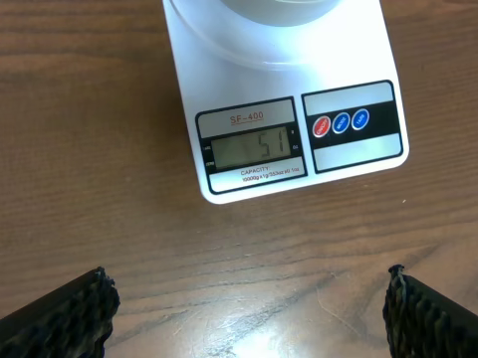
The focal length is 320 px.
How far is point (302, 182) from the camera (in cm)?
22.2
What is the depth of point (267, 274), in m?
0.23
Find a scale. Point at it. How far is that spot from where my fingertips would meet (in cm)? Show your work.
Where the fingertips would meet: pixel (250, 294), depth ~ 9.5 cm
Scale: pixel (289, 88), depth ~ 21.8 cm
Ahead = object depth - fingertip depth = 21.8 - 9.5 = 12.3 cm
Right of the fingertips ~ 2.5 cm
Down from the fingertips ~ -9.6 cm
Distance = sqrt(ahead**2 + right**2 + down**2) = sqrt(12.3**2 + 2.5**2 + (-9.6)**2) = 15.8 cm
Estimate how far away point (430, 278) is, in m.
0.24
